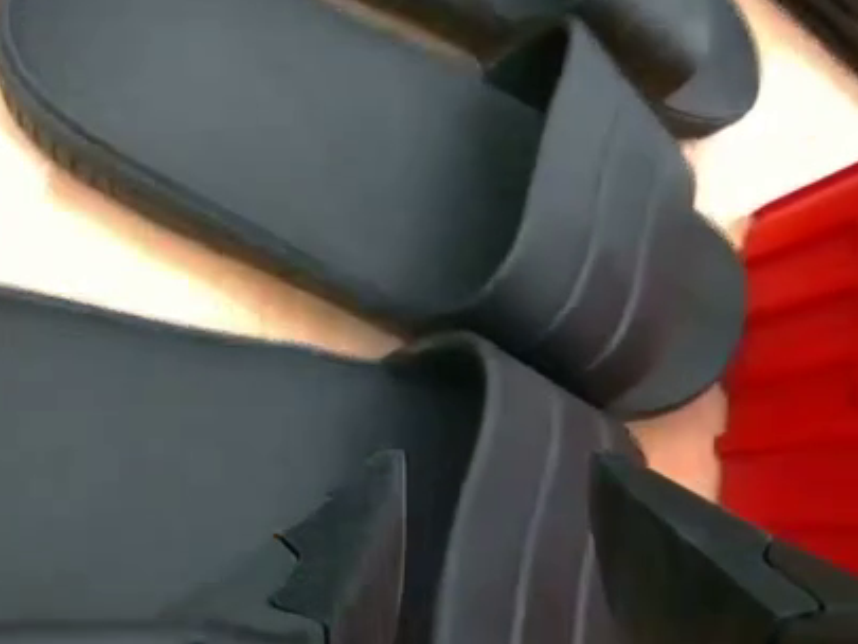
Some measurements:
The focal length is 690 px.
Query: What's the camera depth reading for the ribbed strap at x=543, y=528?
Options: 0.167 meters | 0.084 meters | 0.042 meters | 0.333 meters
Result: 0.167 meters
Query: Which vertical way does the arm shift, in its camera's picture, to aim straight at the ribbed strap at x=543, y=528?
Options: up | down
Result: down
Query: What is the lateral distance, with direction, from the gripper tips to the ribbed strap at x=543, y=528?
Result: right by 0.017 meters
